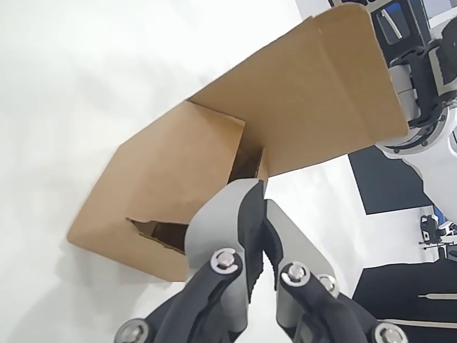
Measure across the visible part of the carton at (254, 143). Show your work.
Real size ≈ 19.3 cm
Endpoints: (91, 250), (383, 59)
Apparent size = √((383 - 91)² + (250 - 59)²) = 349 px
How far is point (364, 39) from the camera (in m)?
0.107
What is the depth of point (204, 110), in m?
0.155
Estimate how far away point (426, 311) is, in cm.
63.9
